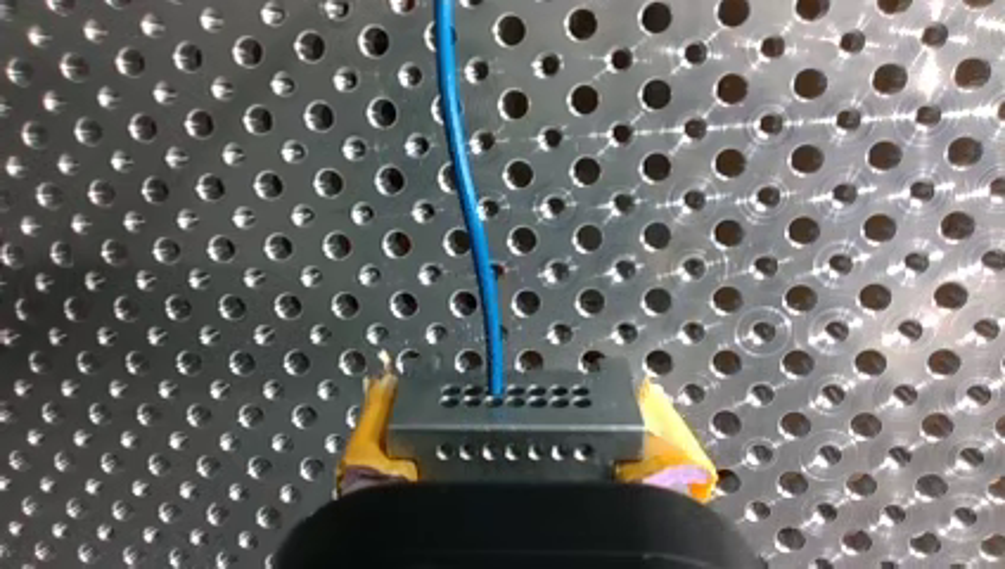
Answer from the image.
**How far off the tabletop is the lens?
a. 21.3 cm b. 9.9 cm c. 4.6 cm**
a

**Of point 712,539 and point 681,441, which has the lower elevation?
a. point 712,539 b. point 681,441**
b

